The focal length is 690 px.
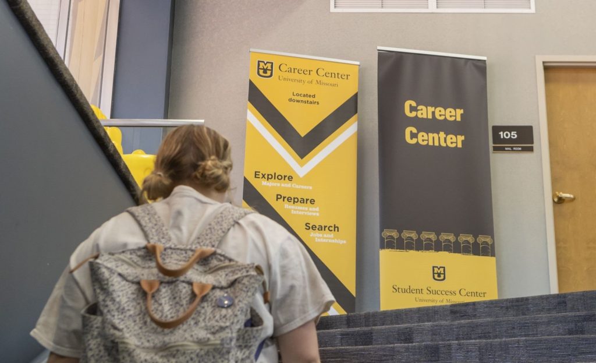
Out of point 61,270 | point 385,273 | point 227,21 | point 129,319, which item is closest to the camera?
point 129,319

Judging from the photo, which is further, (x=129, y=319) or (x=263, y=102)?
(x=263, y=102)

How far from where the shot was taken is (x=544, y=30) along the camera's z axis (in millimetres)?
5695

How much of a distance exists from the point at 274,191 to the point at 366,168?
0.89m

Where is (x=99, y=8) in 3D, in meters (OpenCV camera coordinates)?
(-1.54, -1.34, 5.34)

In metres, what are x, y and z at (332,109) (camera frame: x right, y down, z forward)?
(0.27, -0.55, 5.30)

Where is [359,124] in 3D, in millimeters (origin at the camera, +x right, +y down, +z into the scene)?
(505, -460, 5602)

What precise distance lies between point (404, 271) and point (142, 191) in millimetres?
3703

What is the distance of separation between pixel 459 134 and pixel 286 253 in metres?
4.16

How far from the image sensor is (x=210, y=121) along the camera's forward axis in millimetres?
5637

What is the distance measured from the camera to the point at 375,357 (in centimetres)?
220

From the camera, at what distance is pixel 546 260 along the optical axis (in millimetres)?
5297

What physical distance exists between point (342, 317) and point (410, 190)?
2.32 m

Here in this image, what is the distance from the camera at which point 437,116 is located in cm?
528

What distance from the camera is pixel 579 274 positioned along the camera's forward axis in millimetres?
5340

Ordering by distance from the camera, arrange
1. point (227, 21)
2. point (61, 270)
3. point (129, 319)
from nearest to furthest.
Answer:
1. point (129, 319)
2. point (61, 270)
3. point (227, 21)

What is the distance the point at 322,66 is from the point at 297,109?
1.32 ft

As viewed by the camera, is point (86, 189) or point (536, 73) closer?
point (86, 189)

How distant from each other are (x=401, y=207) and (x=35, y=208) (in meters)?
3.41

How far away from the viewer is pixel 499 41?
5707mm

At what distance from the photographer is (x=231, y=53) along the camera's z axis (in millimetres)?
5789

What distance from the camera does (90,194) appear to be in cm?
247
